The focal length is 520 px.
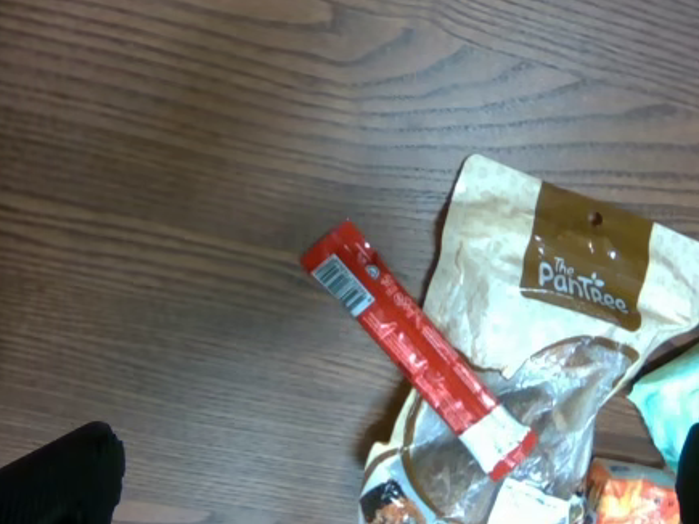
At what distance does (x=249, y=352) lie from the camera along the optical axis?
28.5 cm

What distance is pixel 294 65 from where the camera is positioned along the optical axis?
0.832 ft

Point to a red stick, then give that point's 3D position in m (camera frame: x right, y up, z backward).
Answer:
[415, 356], at (0.034, -0.049, -0.267)

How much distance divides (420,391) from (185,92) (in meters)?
0.187

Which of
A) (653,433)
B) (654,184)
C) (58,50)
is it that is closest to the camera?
(58,50)

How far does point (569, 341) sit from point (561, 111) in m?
0.119

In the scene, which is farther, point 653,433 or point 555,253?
point 653,433

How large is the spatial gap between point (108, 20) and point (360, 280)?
168 millimetres

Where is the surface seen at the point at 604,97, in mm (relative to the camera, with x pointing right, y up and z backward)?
(133, 86, -260)

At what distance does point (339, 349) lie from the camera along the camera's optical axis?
286 mm

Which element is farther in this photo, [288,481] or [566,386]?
[288,481]

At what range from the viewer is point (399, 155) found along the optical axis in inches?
10.40

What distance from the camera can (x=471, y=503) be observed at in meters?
0.273

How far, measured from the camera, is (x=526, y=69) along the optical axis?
25.7cm

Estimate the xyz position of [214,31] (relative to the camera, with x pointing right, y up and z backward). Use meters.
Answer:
(-0.062, 0.108, -0.250)

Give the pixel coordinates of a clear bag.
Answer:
(551, 412)

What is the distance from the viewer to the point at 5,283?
0.892 feet

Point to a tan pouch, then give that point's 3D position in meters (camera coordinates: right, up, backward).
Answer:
(582, 291), at (0.119, -0.015, -0.257)

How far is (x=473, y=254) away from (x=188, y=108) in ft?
0.508

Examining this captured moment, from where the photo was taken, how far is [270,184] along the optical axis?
0.265m
